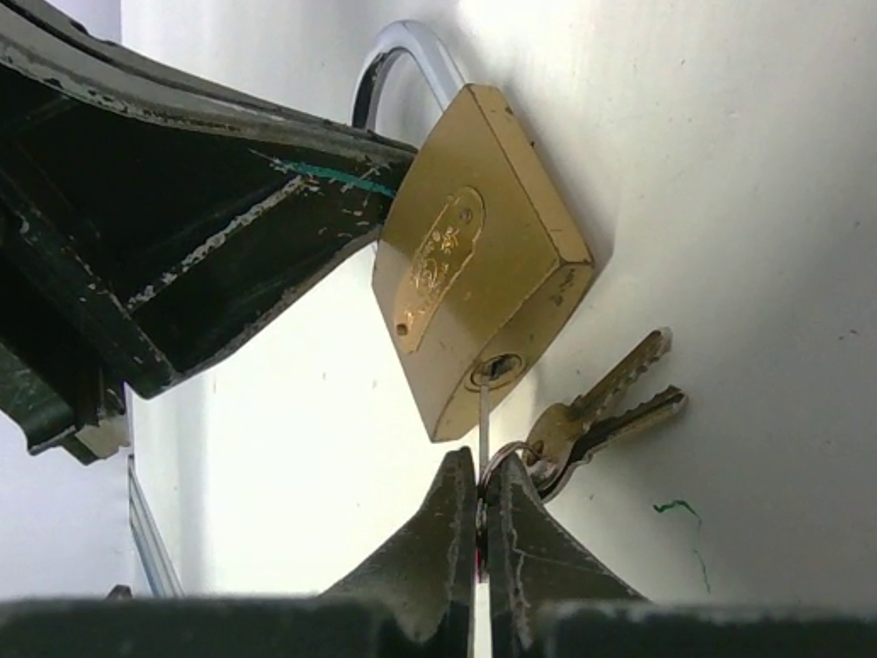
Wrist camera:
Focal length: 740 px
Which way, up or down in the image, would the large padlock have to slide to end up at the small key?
Down
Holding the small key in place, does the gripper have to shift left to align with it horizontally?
No
